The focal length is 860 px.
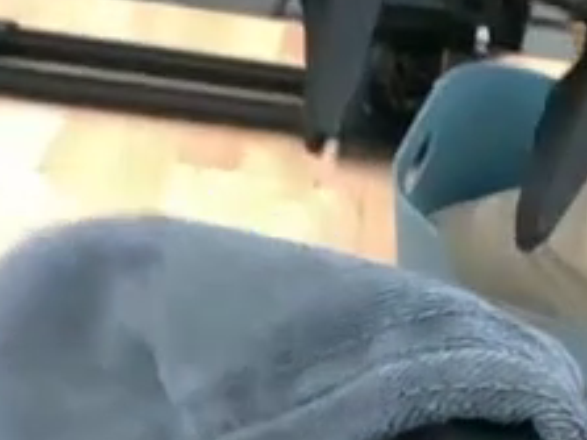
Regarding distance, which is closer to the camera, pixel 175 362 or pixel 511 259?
pixel 175 362

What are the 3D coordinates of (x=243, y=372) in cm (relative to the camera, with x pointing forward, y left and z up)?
(10.8, 0.6, -1.9)

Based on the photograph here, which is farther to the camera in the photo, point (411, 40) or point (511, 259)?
point (411, 40)

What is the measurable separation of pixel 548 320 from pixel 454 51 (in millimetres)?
256

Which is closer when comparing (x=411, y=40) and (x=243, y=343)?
(x=243, y=343)

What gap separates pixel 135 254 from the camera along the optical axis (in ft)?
0.394

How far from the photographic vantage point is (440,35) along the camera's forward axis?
63.1cm

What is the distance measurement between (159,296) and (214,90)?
630 mm

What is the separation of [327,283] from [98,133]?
62.0 cm

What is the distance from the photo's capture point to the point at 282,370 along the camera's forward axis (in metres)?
0.104

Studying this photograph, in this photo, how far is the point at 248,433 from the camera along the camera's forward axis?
10.6 centimetres

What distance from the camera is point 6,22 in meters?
0.774

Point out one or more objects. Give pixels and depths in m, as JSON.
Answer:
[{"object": "grey hat", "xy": [201, 393], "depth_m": 0.112}]

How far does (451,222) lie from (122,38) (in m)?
0.378

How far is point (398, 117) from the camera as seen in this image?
687 millimetres

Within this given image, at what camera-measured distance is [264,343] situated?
107 mm

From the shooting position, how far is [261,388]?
0.106 meters

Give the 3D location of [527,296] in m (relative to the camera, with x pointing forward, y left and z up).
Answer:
(0.484, -0.137, -0.045)
